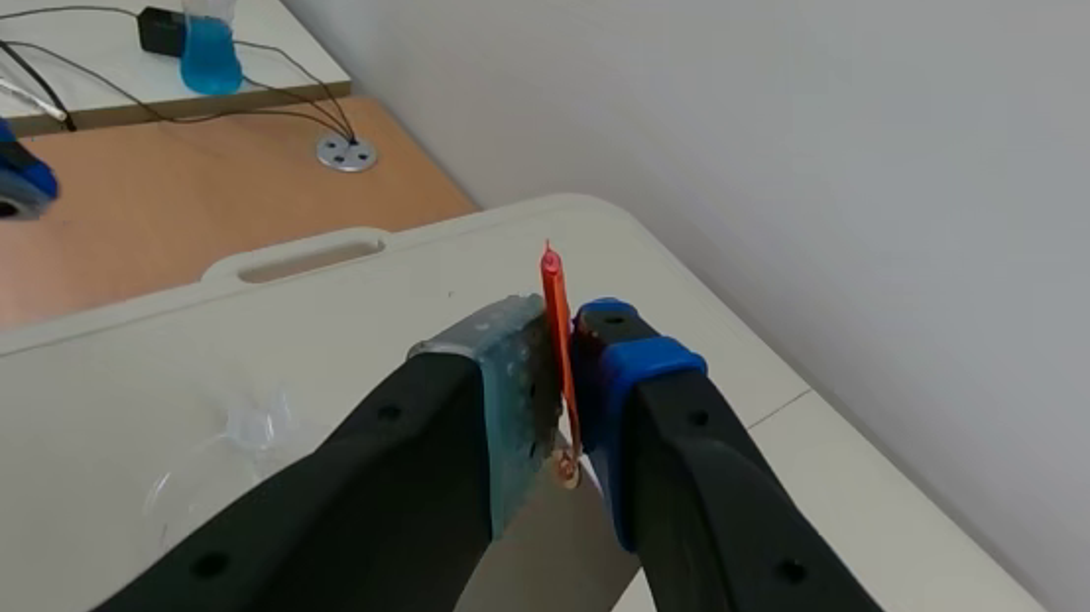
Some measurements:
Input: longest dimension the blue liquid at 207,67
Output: About 9.0 centimetres.
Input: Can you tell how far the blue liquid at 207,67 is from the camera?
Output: About 95.6 centimetres.
